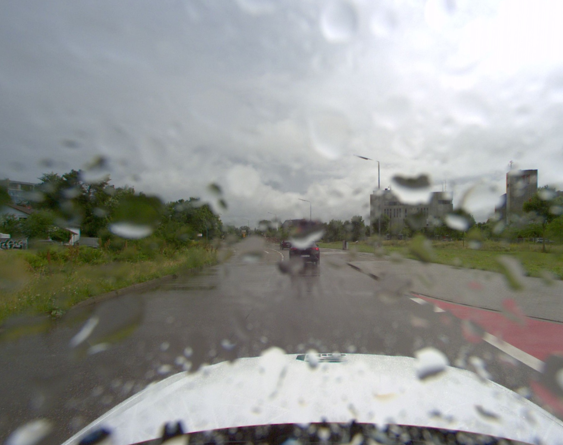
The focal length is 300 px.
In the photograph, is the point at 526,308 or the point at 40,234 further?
the point at 40,234

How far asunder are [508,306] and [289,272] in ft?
31.0

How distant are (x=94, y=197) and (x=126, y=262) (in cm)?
7942

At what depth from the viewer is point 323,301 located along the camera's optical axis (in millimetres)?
7079

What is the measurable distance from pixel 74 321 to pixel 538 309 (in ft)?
34.4

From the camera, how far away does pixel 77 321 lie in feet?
25.8

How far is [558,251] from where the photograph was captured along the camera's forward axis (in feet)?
74.6

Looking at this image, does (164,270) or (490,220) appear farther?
(490,220)

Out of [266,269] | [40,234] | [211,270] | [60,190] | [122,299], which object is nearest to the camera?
[122,299]

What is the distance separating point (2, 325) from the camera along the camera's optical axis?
20.0ft

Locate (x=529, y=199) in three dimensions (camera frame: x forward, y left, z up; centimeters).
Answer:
(2612, -2356, 220)

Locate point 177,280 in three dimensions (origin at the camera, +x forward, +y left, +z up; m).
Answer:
(14.32, 4.60, -2.64)

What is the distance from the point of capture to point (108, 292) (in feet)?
29.7

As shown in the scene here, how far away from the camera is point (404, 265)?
1430 centimetres

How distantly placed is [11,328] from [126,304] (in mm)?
3912

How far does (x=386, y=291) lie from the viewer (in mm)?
8177

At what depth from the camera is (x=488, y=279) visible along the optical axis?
899 centimetres

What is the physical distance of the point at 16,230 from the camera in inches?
2142

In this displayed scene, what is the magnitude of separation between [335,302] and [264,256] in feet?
68.2

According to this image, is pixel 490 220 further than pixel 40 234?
Yes

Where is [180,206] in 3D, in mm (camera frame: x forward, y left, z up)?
(62425, 19190, 2960)

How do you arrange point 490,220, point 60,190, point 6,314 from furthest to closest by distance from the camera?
point 60,190 > point 490,220 > point 6,314

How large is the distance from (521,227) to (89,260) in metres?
61.3
